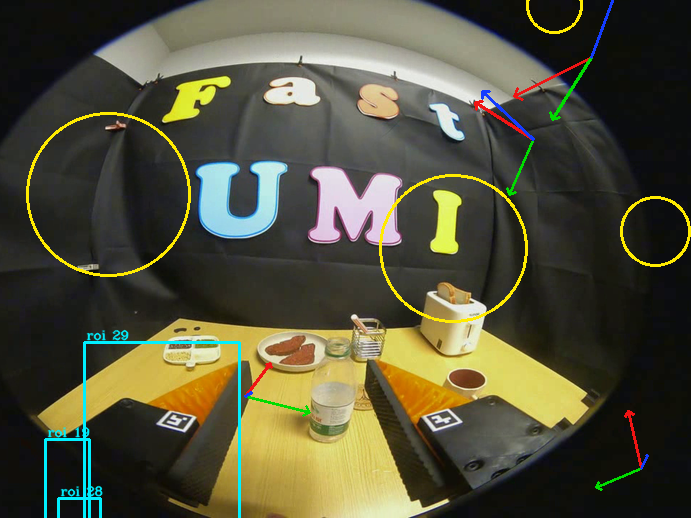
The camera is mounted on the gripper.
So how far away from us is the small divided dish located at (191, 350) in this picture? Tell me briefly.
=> Somewhere near 46.7 cm.
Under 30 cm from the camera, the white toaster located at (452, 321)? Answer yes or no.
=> no
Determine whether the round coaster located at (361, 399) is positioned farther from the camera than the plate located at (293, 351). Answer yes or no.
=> no
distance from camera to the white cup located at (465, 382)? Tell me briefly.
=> Estimated at 34.0 cm.
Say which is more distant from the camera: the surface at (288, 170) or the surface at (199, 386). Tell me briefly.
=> The surface at (288, 170) is more distant.
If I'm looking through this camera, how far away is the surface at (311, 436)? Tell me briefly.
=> The depth is 26.8 cm.
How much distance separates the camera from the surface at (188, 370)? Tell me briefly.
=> I'd estimate 39.4 cm.
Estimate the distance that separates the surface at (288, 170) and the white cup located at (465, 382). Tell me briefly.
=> Roughly 85.0 cm.
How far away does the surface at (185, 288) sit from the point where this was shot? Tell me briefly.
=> Looks like 68.7 cm.
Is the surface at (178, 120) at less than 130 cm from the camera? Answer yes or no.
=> yes
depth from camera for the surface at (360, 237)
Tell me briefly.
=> 83.5 cm.
